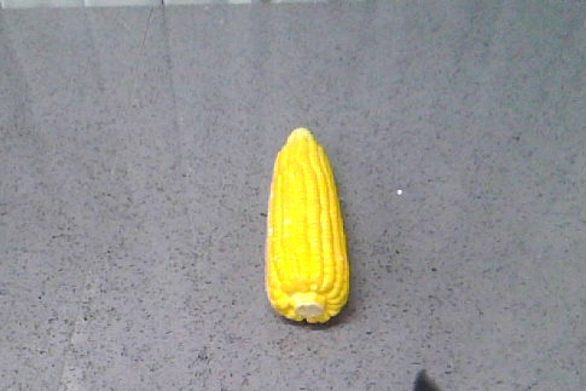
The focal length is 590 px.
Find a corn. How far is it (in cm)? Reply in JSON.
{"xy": [307, 254], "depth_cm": 35.6}
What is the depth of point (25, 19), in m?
0.672
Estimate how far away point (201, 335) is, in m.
0.373
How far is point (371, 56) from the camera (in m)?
0.594
